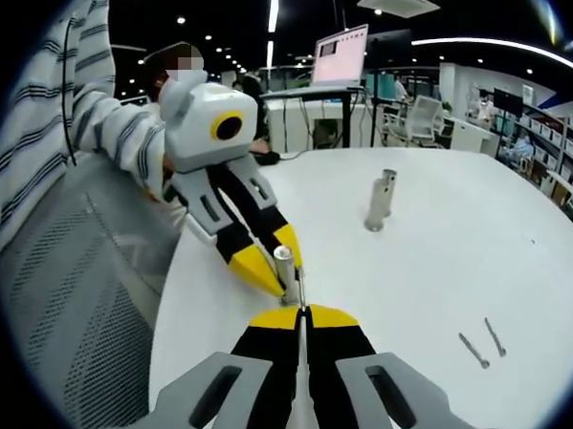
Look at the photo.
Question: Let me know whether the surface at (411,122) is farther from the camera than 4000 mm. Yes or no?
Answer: no

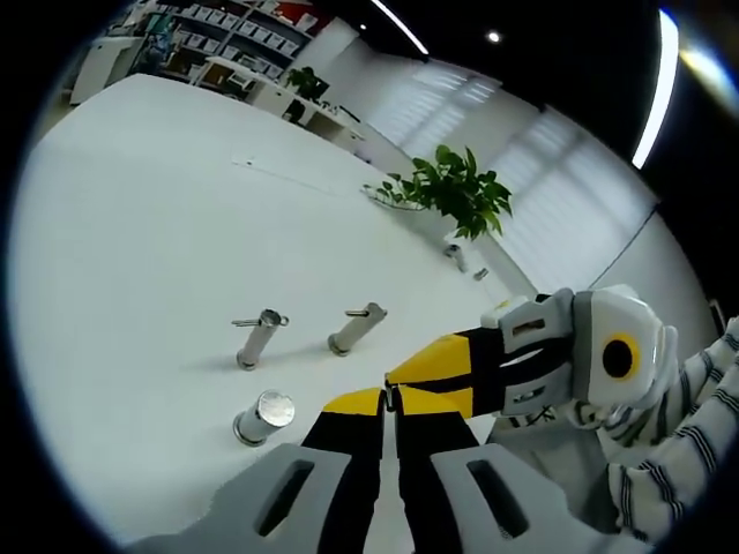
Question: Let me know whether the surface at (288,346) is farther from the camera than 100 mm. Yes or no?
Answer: yes

